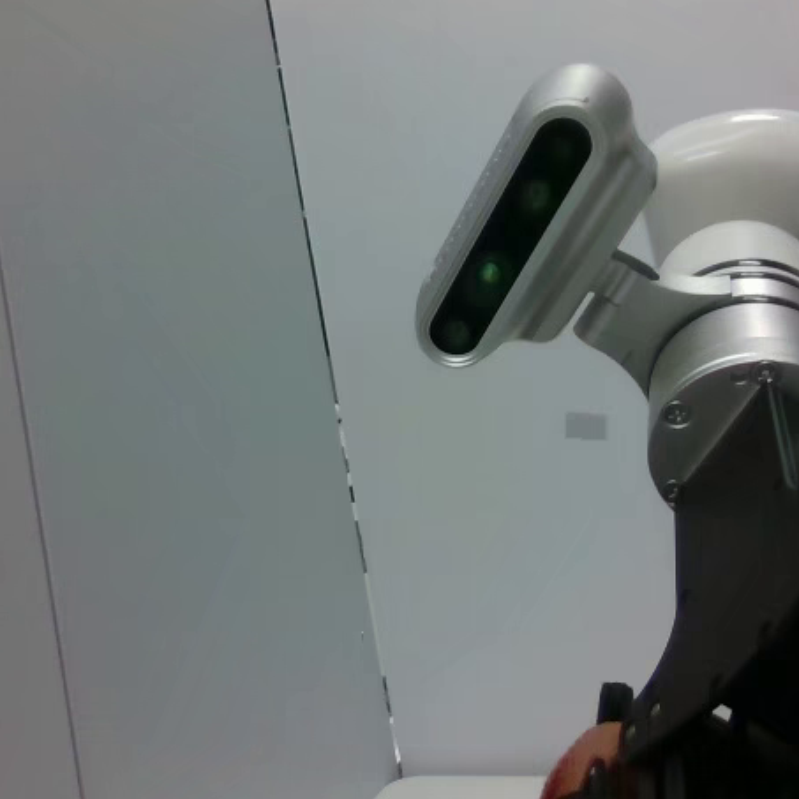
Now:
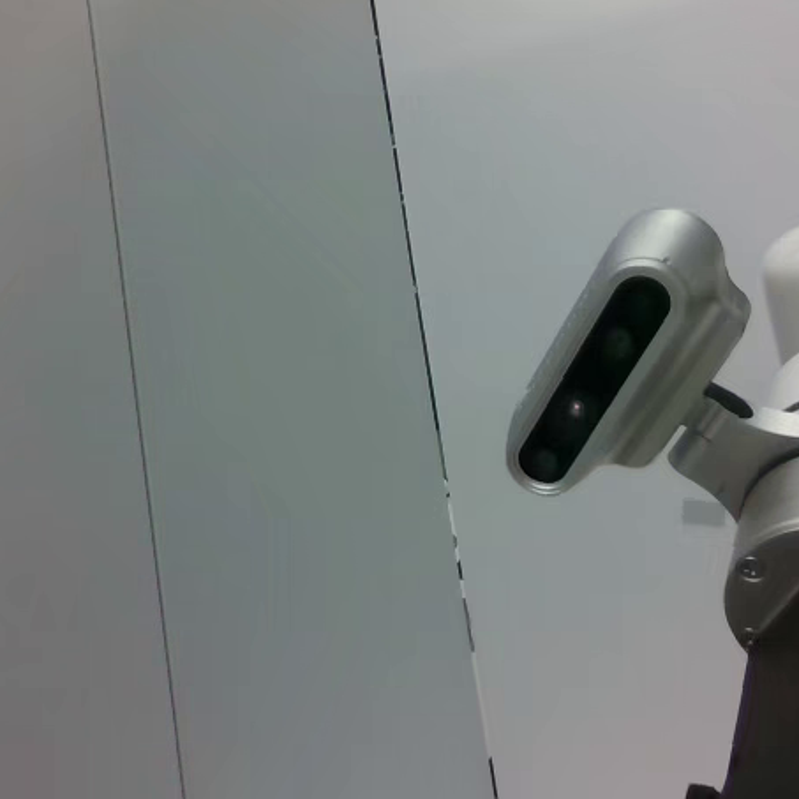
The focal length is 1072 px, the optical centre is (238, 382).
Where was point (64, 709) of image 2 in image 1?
out of view
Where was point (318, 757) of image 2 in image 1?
[215, 685]
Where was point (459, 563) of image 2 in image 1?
[351, 487]
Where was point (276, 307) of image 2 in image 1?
[159, 232]
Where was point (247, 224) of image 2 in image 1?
[127, 145]
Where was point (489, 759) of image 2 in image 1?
[384, 676]
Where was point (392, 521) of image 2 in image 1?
[284, 448]
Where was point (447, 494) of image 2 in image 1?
[338, 420]
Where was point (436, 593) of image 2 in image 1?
[329, 518]
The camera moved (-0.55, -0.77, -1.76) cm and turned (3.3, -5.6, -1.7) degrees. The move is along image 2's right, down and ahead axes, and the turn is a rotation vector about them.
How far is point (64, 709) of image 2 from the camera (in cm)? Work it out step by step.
Match in image 1: out of view, so can't triangulate
Depth by eye ~ 49.4 cm
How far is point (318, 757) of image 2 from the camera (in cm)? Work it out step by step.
Match in image 1: (215, 685)
Lens distortion: small
Corrected for the turn = (215, 685) rotated by (-3.3, 5.6, 1.7) degrees = (310, 754)
Shift in x = 310 - 318 = -8 px, too small to triangulate
Depth by eye ~ 65.6 cm
